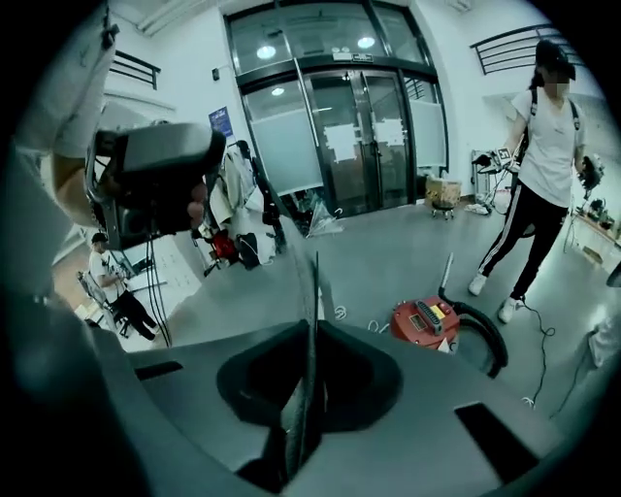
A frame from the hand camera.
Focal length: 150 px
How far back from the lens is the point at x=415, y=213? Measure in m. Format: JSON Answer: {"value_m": 2.20}
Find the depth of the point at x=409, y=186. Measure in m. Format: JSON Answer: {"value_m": 2.42}
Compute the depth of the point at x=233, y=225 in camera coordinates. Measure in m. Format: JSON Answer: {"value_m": 1.84}
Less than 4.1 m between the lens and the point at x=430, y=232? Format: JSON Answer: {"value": true}
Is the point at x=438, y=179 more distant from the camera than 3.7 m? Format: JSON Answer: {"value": false}
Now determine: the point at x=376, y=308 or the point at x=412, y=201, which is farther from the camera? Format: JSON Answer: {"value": "point at x=412, y=201"}
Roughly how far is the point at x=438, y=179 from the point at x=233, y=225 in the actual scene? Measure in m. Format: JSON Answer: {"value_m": 3.47}
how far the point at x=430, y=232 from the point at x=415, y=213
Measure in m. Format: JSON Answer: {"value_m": 0.73}
